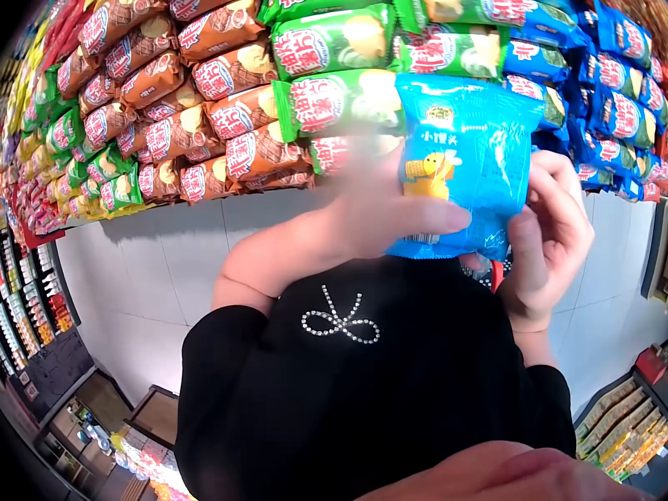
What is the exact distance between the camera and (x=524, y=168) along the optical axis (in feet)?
0.318

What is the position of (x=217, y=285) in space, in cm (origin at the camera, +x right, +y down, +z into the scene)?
(-13.9, 4.2, 28.3)

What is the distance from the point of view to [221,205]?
4.584 feet

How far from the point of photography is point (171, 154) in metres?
0.245

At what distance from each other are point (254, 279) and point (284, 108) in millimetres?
164

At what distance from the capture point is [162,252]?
1.611 meters

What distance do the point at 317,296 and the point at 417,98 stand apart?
0.167 m

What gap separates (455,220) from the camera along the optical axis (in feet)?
0.367

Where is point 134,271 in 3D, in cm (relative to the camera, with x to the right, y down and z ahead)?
(-191.0, 20.7, 189.1)

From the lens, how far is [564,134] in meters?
0.186

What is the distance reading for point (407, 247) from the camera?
14.5 centimetres

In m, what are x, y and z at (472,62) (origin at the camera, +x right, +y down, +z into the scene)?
(0.104, -0.147, 0.137)

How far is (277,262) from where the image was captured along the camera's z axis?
21.5 centimetres

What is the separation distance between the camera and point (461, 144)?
0.325 ft

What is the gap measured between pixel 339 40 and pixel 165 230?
1.822 metres

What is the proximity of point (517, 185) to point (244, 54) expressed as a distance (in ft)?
0.761

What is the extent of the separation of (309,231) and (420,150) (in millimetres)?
97
